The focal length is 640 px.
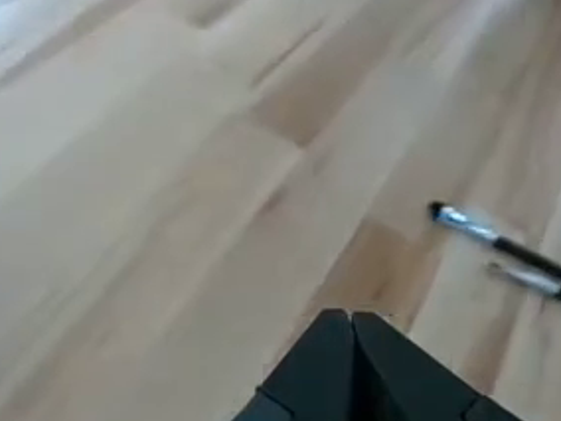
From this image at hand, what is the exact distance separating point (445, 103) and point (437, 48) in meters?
0.056

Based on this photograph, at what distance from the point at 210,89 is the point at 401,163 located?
111mm

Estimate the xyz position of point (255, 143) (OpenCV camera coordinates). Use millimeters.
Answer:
(-12, -34, 330)

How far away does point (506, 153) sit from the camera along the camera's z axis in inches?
14.82

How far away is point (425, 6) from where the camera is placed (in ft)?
1.505

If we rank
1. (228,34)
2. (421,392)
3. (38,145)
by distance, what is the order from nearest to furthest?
(421,392) < (38,145) < (228,34)

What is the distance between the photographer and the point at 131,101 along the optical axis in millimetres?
327

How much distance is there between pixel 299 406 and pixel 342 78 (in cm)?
33.0

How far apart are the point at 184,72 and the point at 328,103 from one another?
82 millimetres

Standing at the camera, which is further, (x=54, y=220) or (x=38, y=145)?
(x=38, y=145)

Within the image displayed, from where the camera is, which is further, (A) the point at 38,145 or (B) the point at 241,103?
(B) the point at 241,103

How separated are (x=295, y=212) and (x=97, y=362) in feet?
0.384

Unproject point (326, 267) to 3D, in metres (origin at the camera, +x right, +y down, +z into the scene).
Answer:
(0.021, 0.026, 0.290)

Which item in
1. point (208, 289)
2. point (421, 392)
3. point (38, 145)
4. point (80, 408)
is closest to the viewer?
point (421, 392)

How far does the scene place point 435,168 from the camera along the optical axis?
1.155 feet

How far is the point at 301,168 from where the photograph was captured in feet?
1.073

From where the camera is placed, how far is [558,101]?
16.68 inches

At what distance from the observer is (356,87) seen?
0.380m

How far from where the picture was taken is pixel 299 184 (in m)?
0.319

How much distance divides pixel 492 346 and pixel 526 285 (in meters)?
0.046

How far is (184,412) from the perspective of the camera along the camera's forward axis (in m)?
0.232

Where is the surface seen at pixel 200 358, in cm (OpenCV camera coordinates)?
(-3.1, 5.7, 24.7)

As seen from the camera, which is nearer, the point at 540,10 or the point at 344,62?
the point at 344,62
